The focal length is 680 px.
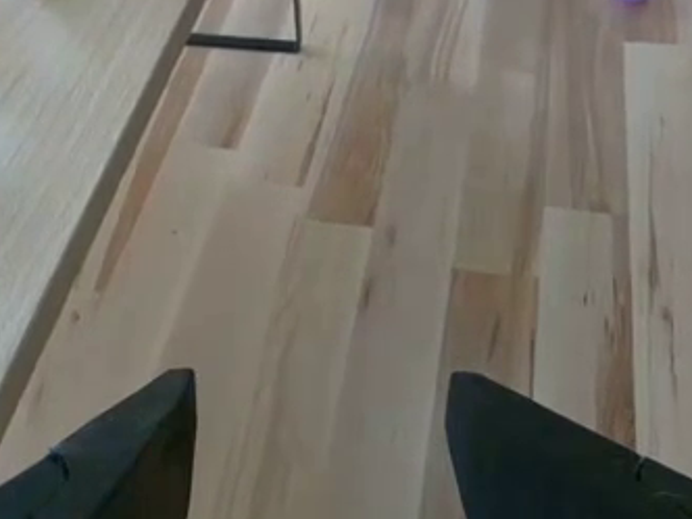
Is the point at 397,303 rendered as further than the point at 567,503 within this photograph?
Yes

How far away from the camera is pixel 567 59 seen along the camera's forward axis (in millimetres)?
447

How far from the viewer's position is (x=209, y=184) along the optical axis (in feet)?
1.296

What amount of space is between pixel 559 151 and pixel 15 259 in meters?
0.312

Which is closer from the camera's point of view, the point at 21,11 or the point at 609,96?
the point at 21,11

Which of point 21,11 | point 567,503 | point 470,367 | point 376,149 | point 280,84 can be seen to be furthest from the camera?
point 280,84

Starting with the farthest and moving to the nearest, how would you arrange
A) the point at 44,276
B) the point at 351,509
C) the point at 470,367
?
1. the point at 470,367
2. the point at 351,509
3. the point at 44,276

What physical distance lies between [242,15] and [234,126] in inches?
4.32

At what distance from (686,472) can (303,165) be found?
247 mm

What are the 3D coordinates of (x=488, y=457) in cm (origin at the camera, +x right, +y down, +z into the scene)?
(1.9, 2.6, 9.1)

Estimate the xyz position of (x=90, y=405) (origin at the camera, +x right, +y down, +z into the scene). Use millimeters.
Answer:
(-126, 72, 318)

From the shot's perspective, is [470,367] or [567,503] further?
[470,367]

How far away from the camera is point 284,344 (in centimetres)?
33.6

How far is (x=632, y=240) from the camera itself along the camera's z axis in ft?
1.209

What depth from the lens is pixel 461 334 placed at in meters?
0.339

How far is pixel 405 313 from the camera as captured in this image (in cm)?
34.6

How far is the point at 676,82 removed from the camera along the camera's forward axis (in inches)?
17.05

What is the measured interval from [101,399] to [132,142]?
0.502ft

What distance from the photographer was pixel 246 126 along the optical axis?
421 millimetres

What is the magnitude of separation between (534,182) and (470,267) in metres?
0.070

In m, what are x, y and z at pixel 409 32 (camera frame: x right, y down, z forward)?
(0.041, -0.152, 0.466)

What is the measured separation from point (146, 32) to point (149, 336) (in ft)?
0.517

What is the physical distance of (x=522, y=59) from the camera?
0.448 m
